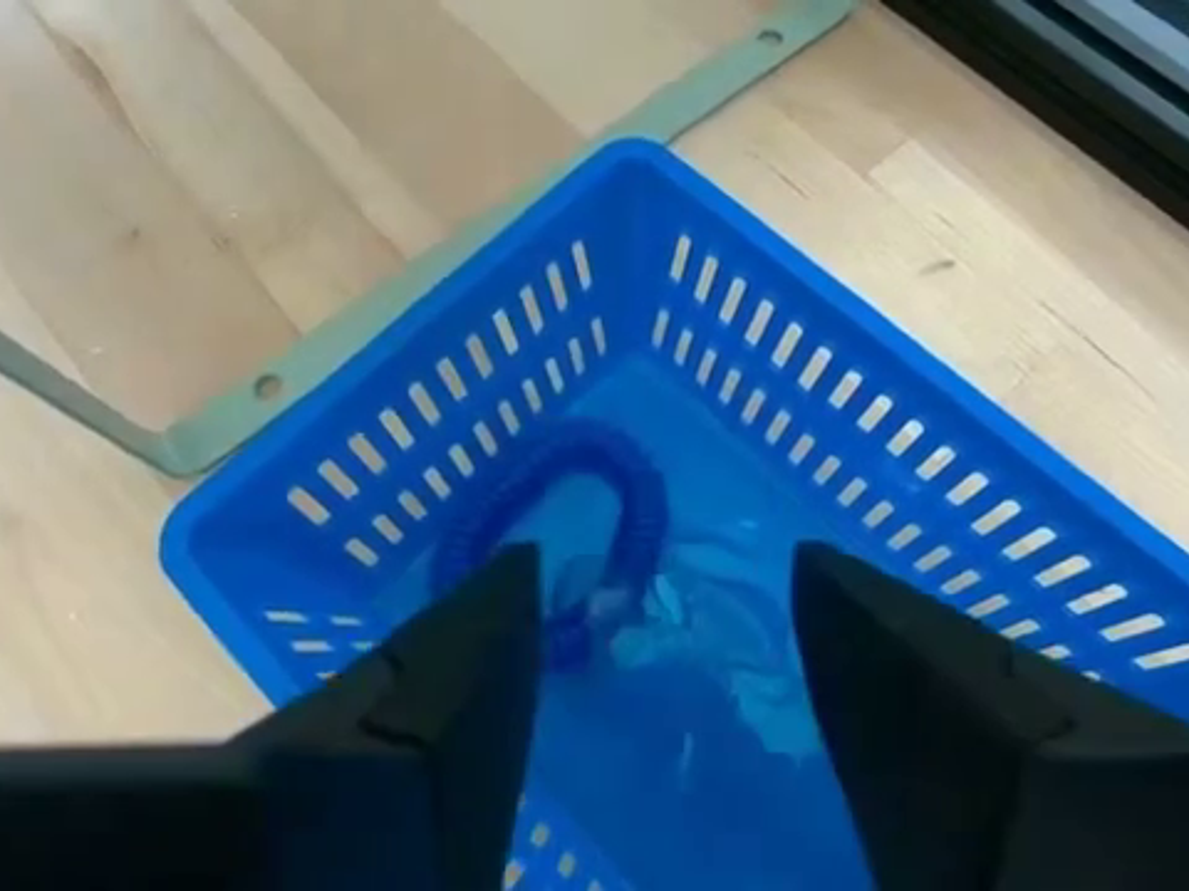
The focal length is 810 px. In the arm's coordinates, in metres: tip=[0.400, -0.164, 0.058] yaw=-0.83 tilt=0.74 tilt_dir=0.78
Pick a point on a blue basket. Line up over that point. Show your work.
Blue basket: pixel (640, 313)
Going straight down, the gripper lands at: (660, 645)
Error right in the picture ≈ -0.004 m
Error up in the picture ≈ 0.071 m
Picture right, in the arm's axes = (cos(yaw), sin(yaw)) = (cos(-0.83), sin(-0.83)) = (0.675, -0.738)
Picture up, in the arm's axes = (-sin(yaw), cos(yaw)) = (0.738, 0.675)
Move = error right × picture right + error up × picture up = -0.004 × (0.675, -0.738) + 0.071 × (0.738, 0.675) = (0.050, 0.051) m
Goal = tip + move = (0.400, -0.164) + (0.050, 0.051) = (0.450, -0.113) m
Length of the move = √(0.050² + 0.051²) = 0.071 m
Already lined up (within 0.02 m)? 0.071 ≥ 0.02, so no
